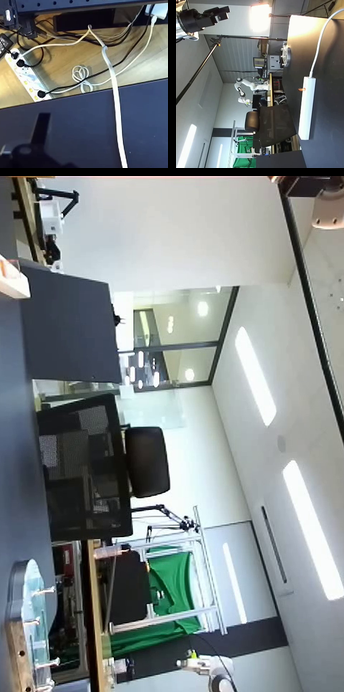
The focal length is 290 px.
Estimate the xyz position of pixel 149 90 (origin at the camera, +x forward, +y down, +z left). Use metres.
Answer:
(0.540, 0.013, -0.124)

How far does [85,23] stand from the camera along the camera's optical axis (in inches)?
48.55

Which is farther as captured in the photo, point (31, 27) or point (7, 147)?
point (31, 27)

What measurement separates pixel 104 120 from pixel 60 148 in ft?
0.340

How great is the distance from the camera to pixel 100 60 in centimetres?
129.6

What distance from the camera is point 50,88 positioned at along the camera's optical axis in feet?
4.342

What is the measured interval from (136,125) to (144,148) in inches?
1.89

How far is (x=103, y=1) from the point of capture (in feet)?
1.931

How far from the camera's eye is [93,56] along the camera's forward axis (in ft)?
4.260

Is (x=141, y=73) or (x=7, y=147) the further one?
(x=141, y=73)

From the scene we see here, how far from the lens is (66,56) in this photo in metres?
1.310

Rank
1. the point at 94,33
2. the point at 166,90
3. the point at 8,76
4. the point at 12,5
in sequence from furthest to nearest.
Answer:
the point at 8,76 > the point at 94,33 > the point at 12,5 > the point at 166,90

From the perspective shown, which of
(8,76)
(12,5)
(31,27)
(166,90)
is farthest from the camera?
(8,76)

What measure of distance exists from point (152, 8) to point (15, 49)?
62.0 cm

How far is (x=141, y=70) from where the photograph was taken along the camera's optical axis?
1.282m

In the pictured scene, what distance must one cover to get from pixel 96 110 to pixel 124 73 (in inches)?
29.95

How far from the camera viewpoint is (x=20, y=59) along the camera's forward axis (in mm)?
1289

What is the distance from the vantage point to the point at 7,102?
4.571 ft

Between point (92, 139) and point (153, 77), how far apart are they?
2.597 ft

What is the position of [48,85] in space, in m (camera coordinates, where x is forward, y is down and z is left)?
(1.324, 0.007, 0.164)

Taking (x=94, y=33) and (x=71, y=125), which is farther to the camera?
(x=94, y=33)

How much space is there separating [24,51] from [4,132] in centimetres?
79.1

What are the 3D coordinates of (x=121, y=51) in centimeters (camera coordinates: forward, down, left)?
(128.4, -14.6, -16.5)
